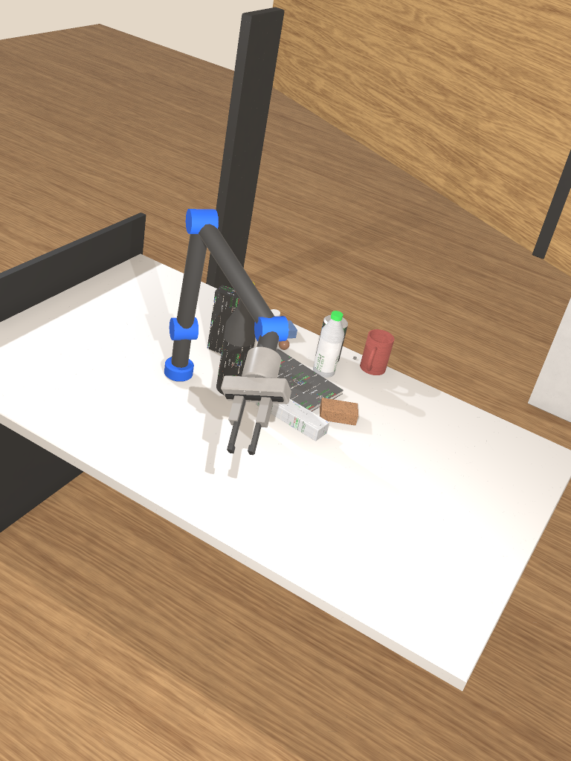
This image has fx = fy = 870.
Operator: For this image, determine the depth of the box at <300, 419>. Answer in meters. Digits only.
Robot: 2.06
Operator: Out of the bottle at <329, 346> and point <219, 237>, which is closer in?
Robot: point <219, 237>
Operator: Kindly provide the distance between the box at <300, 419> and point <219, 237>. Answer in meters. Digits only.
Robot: 0.48
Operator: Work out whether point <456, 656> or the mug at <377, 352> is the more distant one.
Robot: mug at <377, 352>
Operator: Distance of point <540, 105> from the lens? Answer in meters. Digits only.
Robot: 4.85
